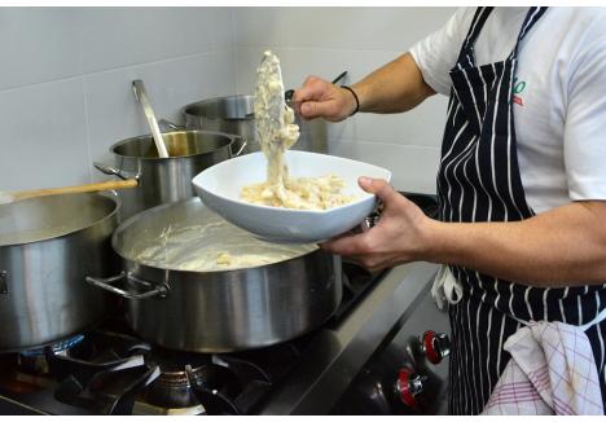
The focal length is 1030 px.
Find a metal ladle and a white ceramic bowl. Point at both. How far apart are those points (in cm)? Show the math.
Metal ladle: at (150, 117), depth ≈ 212.4 cm
White ceramic bowl: at (277, 218), depth ≈ 149.0 cm
Difference in the image plane ≈ 34.6 cm
Depth difference = 212.4 − 149.0 = 63.4 cm
Straight-line distance = √(difference in the image plane² + depth difference²) = √(34.6² + 63.4²) = 72.2 cm
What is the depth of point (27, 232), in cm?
189.8
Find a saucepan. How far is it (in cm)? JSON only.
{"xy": [216, 281], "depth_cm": 161.7}
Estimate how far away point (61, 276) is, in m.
1.685
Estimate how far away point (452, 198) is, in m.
1.729
